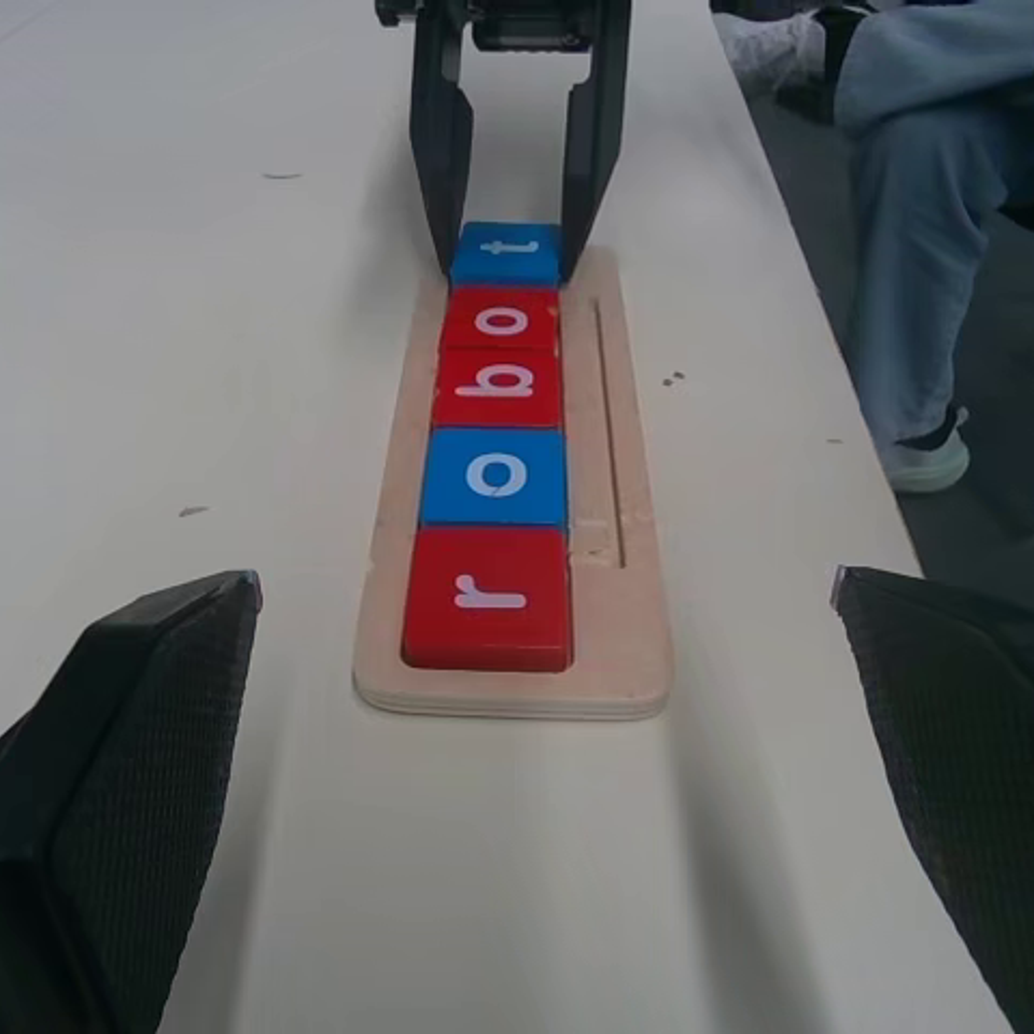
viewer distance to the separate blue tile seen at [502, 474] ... 19 cm
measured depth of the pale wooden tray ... 16 cm
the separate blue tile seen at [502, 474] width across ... 3 cm
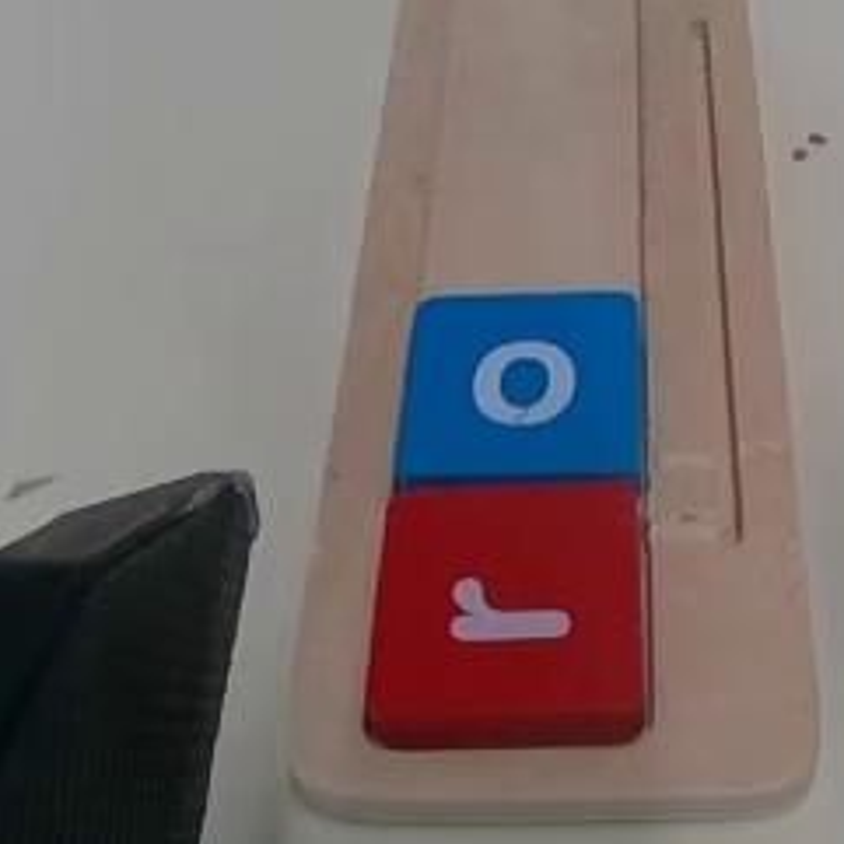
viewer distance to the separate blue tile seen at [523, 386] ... 18 cm
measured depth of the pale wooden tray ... 22 cm
